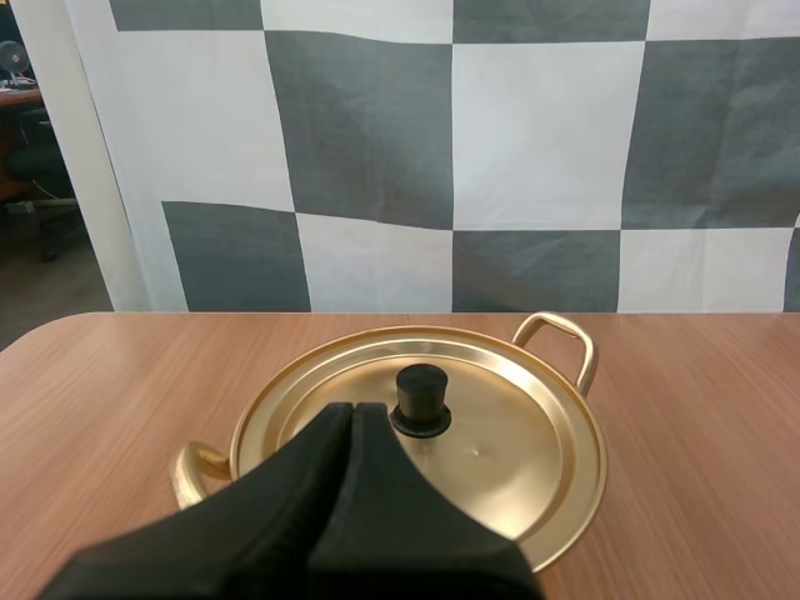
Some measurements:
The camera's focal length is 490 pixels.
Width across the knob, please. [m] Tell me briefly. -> Edge to edge, the knob spans 0.021 m.
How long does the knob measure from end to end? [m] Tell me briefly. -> The object referred to as the knob is roughly 0.034 m long.
